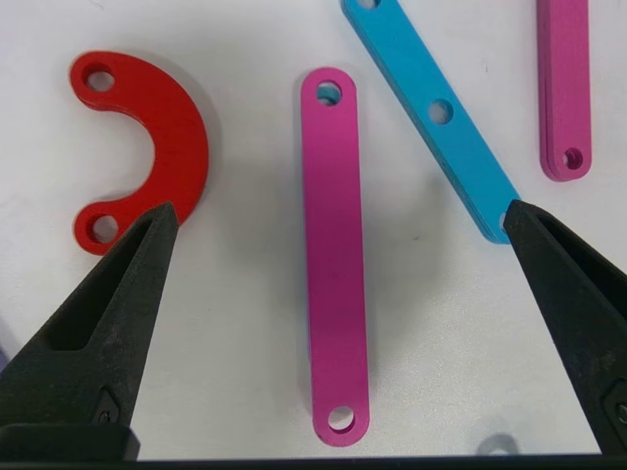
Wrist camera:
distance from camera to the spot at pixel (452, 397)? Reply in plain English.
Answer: The spot at pixel (452, 397) appears at a camera distance of 16.2 cm.
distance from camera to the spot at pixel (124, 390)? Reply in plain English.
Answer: The spot at pixel (124, 390) appears at a camera distance of 8.4 cm.
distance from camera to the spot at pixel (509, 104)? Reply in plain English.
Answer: The spot at pixel (509, 104) appears at a camera distance of 17.0 cm.
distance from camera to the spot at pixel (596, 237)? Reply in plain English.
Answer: The spot at pixel (596, 237) appears at a camera distance of 17.4 cm.
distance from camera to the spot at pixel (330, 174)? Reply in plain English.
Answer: The spot at pixel (330, 174) appears at a camera distance of 14.6 cm.
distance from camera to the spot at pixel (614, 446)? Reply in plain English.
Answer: The spot at pixel (614, 446) appears at a camera distance of 7.9 cm.
